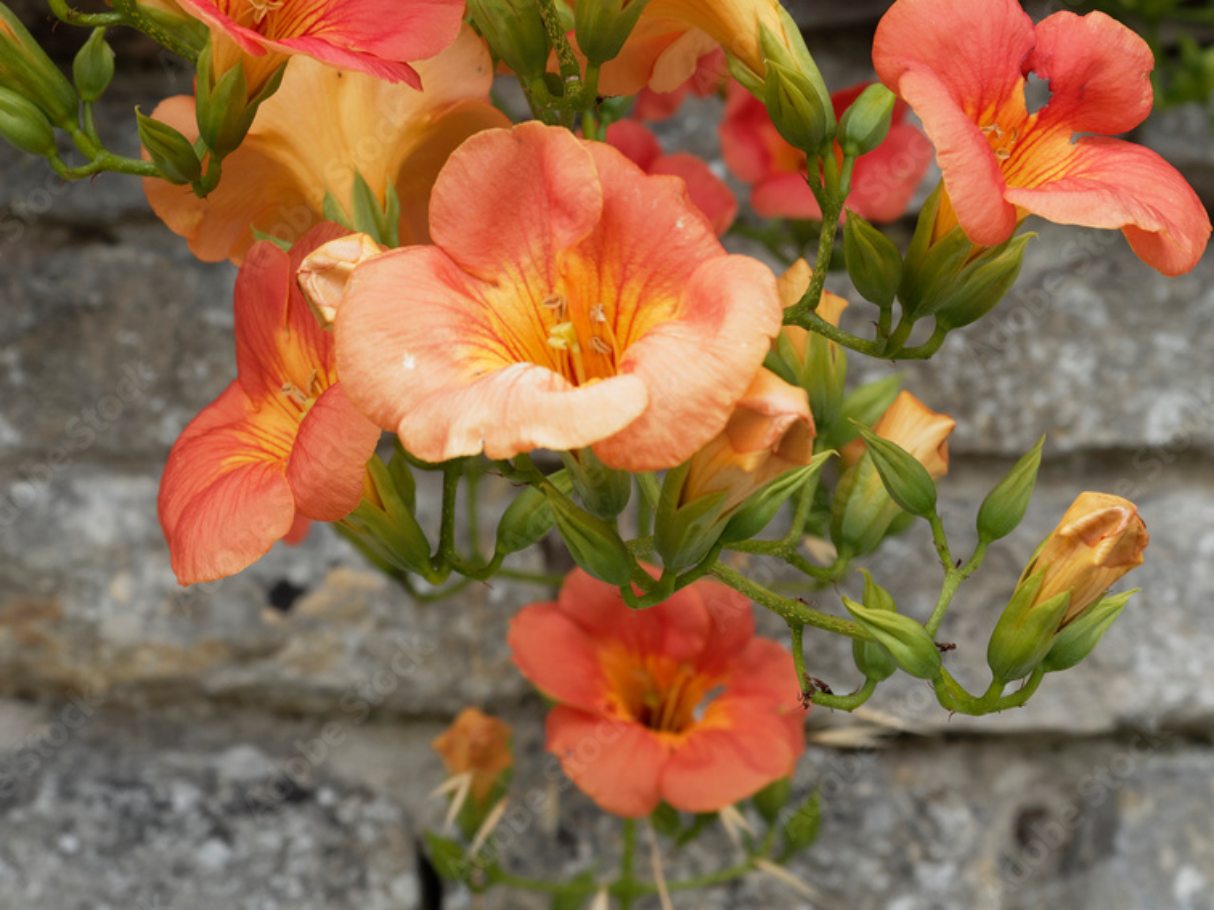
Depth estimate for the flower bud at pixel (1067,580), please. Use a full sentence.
The camera is separated from the flower bud at pixel (1067,580) by 33.8 centimeters.
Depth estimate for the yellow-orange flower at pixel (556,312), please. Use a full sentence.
The camera is separated from the yellow-orange flower at pixel (556,312) by 30.2 centimeters.
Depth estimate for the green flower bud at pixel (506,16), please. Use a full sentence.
The camera is separated from the green flower bud at pixel (506,16) by 30.9 centimeters.
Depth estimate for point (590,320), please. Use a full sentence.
The camera is separated from point (590,320) by 30.6 centimeters.
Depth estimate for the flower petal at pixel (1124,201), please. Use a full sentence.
The camera is separated from the flower petal at pixel (1124,201) by 30.0 centimeters.
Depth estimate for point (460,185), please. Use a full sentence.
The camera is separated from point (460,185) by 29.7 centimeters.
